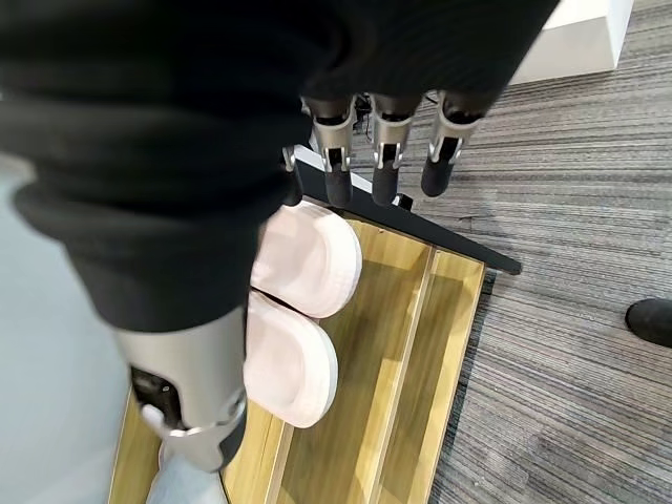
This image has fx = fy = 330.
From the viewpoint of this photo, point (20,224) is 33 centimeters away.
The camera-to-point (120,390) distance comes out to 41 centimeters.
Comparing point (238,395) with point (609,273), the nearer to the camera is point (238,395).
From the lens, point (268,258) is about 32 centimeters away.
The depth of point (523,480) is 54 centimeters.
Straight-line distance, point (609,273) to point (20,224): 77 centimeters.
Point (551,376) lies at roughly 54 centimeters from the camera.
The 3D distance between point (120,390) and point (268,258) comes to 28 centimeters.
